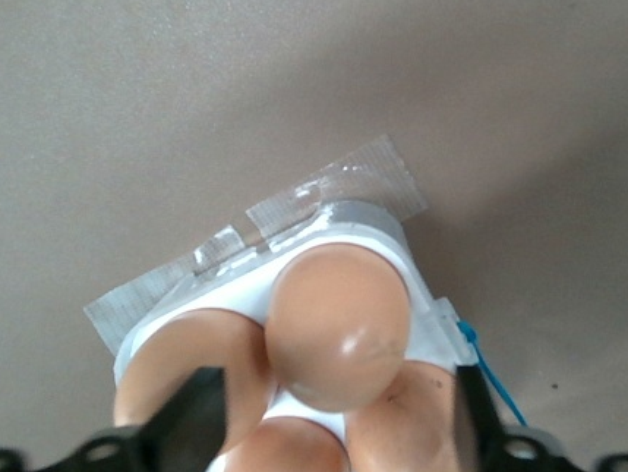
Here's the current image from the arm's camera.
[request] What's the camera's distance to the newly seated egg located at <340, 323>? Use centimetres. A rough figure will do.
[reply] approx. 15cm
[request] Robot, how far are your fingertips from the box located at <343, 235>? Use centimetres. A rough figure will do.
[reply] approx. 4cm
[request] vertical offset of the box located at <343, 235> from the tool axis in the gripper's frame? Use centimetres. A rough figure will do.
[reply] up 4cm
